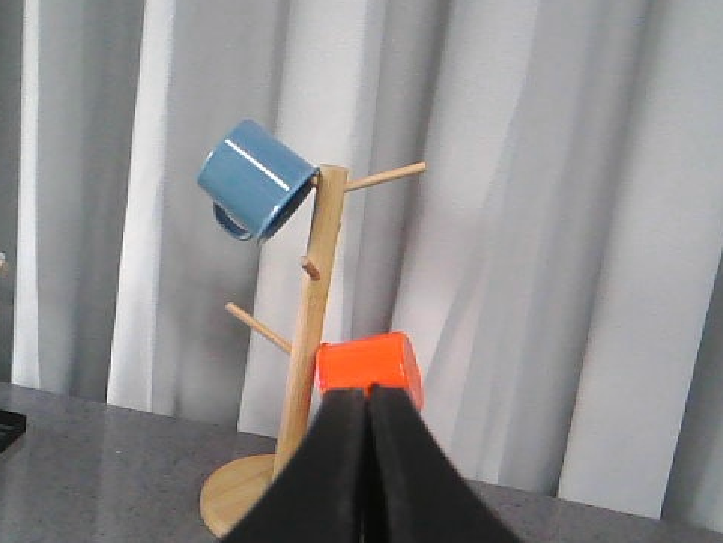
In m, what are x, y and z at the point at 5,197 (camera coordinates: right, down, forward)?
(-0.347, -0.072, 0.727)

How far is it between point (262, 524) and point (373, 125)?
1.972ft

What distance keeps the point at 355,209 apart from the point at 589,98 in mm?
221

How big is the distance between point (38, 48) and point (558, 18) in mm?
444

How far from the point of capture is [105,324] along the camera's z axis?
2.499ft

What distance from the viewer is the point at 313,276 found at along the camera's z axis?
1.804ft

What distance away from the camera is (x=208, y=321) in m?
0.751

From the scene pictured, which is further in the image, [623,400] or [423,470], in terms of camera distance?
[623,400]

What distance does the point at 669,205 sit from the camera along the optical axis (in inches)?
24.23

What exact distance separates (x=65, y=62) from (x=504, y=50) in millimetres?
388

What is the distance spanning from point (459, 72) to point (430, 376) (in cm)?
27.3

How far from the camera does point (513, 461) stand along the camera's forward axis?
71.9 cm

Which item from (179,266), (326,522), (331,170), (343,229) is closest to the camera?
(326,522)

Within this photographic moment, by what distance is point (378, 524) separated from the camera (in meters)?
0.089

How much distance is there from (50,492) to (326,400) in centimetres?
57.0

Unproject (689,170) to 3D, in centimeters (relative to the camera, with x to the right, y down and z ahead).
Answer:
(26.7, -8.2, 60.5)

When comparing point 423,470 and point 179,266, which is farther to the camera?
point 179,266

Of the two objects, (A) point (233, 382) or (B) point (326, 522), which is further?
(A) point (233, 382)

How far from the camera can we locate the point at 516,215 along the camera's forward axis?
2.084 ft

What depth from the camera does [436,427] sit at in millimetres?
703

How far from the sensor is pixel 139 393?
2.445ft

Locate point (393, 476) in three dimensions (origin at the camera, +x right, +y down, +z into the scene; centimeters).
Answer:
(0.4, 2.3, 8.5)

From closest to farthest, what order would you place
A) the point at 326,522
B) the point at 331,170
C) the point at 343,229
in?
1. the point at 326,522
2. the point at 331,170
3. the point at 343,229
